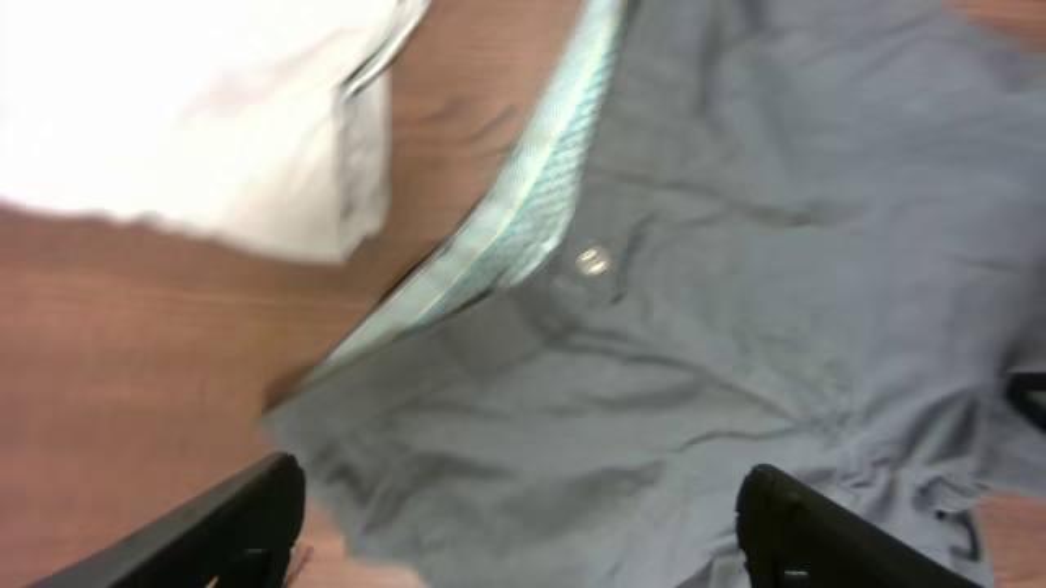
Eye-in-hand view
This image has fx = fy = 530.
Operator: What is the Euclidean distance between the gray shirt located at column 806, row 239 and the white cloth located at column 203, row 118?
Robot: 13.4 inches
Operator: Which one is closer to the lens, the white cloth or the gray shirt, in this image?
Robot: the white cloth
